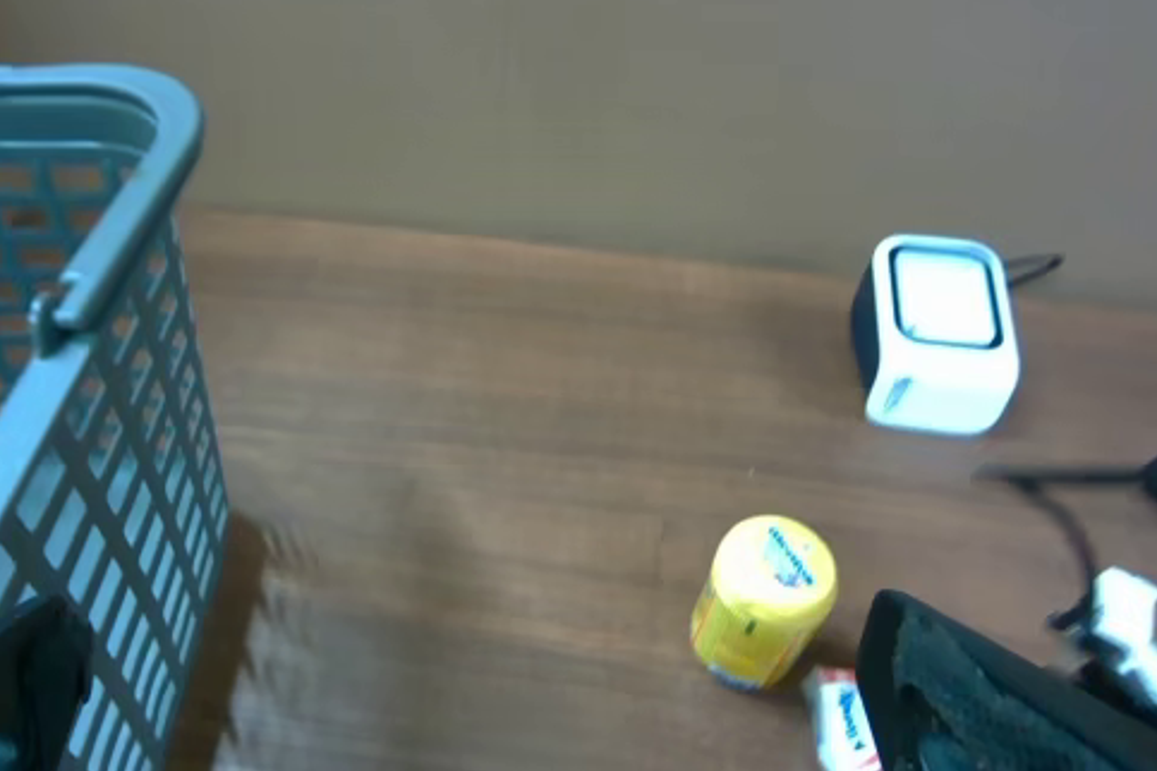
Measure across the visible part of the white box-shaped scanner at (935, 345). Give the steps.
True size ≈ 14.1 cm
Opposite edges: (935, 238), (935, 432)
Size in the image = 432 − 238 = 194 px
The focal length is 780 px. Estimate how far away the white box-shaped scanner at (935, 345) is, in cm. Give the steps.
Distance = focal length × true size / size in the image = 780 × 14.1 / 194 = 56.7 cm
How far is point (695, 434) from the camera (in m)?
0.554
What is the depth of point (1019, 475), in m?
0.525
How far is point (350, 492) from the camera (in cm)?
52.2
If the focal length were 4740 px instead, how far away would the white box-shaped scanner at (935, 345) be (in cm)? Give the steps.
Distance = focal length × true size / size in the image = 4740 × 14.1 / 194 = 344.5 cm
